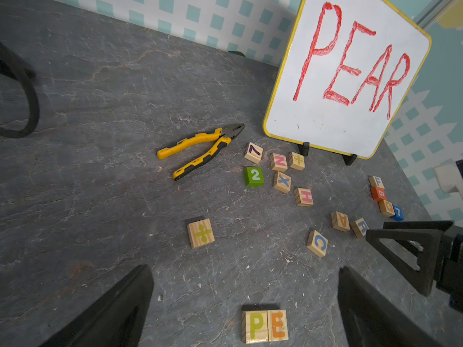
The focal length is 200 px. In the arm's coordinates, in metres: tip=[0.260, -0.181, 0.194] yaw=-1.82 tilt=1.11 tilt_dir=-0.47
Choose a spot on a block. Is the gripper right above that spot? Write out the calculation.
Block: at (200, 232)
Going straight down, the gripper lands at: (180, 294)
Offset right in the picture ≈ 0.013 m
Offset up in the picture ≈ 0.067 m
Picture right, in the arm's axes = (cos(yaw), sin(yaw)) = (cos(-1.82), sin(-1.82)) = (-0.247, -0.969)
Picture up, in the arm's axes = (-sin(yaw), cos(yaw)) = (0.969, -0.247)
Move = offset right × picture right + offset up × picture up = 0.013 × (-0.247, -0.969) + 0.067 × (0.969, -0.247) = (0.062, -0.029) m
Target = tip + move = (0.260, -0.181) + (0.062, -0.029) = (0.322, -0.210) m
Distance to move = √(0.062² + (-0.029)²) = 0.068 m
Lined up (within 0.02 m)? 0.068 ≥ 0.02, so no
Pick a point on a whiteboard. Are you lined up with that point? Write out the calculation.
Whiteboard: at (342, 125)
Going straight down, the gripper lands at: (180, 294)
Offset right in the picture ≈ 0.294 m
Offset up in the picture ≈ 0.311 m
Picture right, in the arm's axes = (cos(yaw), sin(yaw)) = (cos(-1.82), sin(-1.82)) = (-0.247, -0.969)
Picture up, in the arm's axes = (-sin(yaw), cos(yaw)) = (0.969, -0.247)
Move = offset right × picture right + offset up × picture up = 0.294 × (-0.247, -0.969) + 0.311 × (0.969, -0.247) = (0.229, -0.362) m
Target = tip + move = (0.260, -0.181) + (0.229, -0.362) = (0.489, -0.543) m
Distance to move = √(0.229² + (-0.362)²) = 0.428 m
Lined up (within 0.02 m)? 0.428 ≥ 0.02, so no
